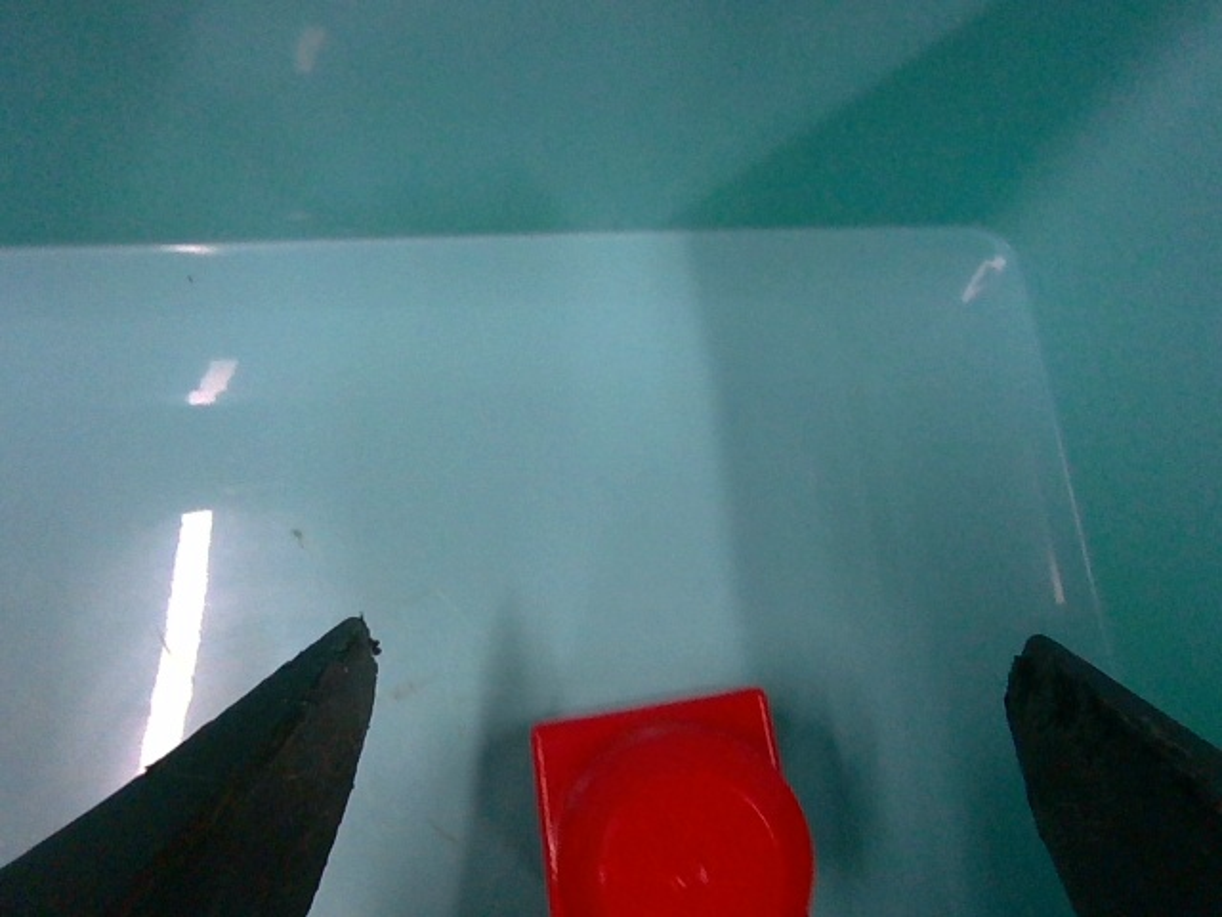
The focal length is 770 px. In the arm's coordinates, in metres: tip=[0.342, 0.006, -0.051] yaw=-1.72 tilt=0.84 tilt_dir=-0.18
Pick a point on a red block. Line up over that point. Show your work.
Red block: pixel (669, 812)
Spot straight below the gripper: (670, 669)
Error right in the picture ≈ -0.002 m
Error up in the picture ≈ -0.022 m
Picture right, in the arm's axes = (cos(yaw), sin(yaw)) = (cos(-1.72), sin(-1.72)) = (-0.149, -0.989)
Picture up, in the arm's axes = (-sin(yaw), cos(yaw)) = (0.989, -0.149)
Move = error right · picture right + error up · picture up = -0.002 · (-0.149, -0.989) + (-0.022) · (0.989, -0.149) = (-0.021, 0.005) m
Goal = tip + move = (0.342, 0.006) + (-0.021, 0.005) = (0.321, 0.011) m
Length of the move = √((-0.021)² + 0.005²) = 0.022 m
Already lined up (within 0.02 m)? 0.022 ≥ 0.02, so no
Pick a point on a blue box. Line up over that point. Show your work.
Blue box: pixel (575, 423)
Spot straight below the gripper: (670, 669)
Error right in the picture ≈ -0.018 m
Error up in the picture ≈ 0.045 m
Picture right, in the arm's axes = (cos(yaw), sin(yaw)) = (cos(-1.72), sin(-1.72)) = (-0.149, -0.989)
Picture up, in the arm's axes = (-sin(yaw), cos(yaw)) = (0.989, -0.149)
Move = error right · picture right + error up · picture up = -0.018 · (-0.149, -0.989) + 0.045 · (0.989, -0.149) = (0.047, 0.011) m
Goal = tip + move = (0.342, 0.006) + (0.047, 0.011) = (0.389, 0.017) m
Length of the move = √(0.047² + 0.011²) = 0.048 m
Already lined up (within 0.02 m)? 0.048 ≥ 0.02, so no
